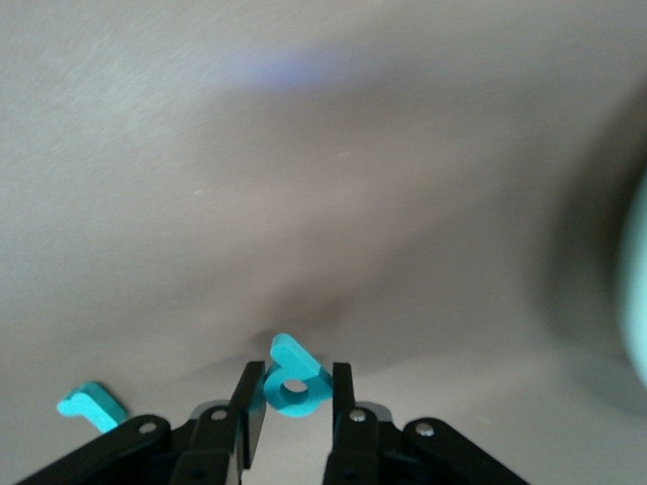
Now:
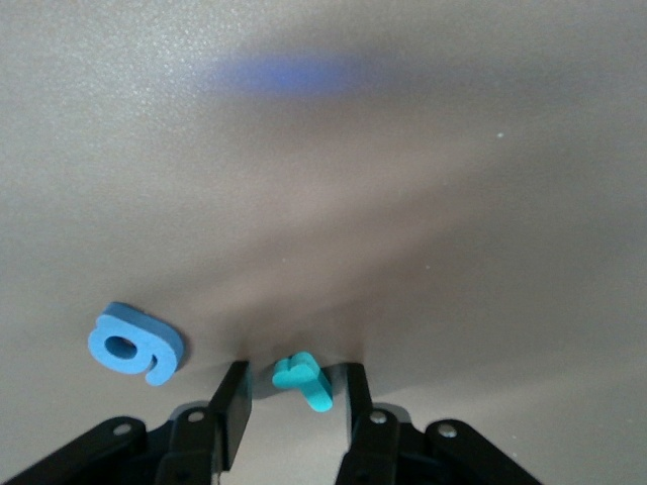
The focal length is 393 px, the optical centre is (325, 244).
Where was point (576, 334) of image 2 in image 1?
[327, 352]
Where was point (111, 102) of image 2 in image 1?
out of view
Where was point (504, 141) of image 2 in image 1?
[207, 198]
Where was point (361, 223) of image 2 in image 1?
[108, 270]
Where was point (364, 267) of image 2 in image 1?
[121, 306]
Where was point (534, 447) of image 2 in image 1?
[326, 453]
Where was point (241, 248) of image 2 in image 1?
[11, 297]
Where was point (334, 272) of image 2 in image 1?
[97, 312]
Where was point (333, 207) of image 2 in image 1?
[80, 259]
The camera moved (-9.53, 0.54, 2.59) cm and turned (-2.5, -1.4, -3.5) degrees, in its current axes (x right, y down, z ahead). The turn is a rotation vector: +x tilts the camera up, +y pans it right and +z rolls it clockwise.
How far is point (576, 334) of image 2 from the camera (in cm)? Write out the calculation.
Same point in image 1: (327, 352)
Lens distortion: small
Corrected for the turn = (327, 352) rotated by (2.5, 1.4, 3.5) degrees = (331, 334)
Shift in x = 331 - 576 = -245 px
Pixels from centre = 331 - 325 = 6 px
Depth = (focal length × move right - pixels from centre × move ahead) / shift = (393 × (-9.53) - 6 × 2.59) / (-245) = (-3745.29 - 15.54) / (-245) = -3760.83 / (-245) = 15.4 cm
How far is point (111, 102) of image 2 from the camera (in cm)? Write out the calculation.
Same point in image 1: out of view, so can't triangulate
Estimated depth ≈ 11.6 cm
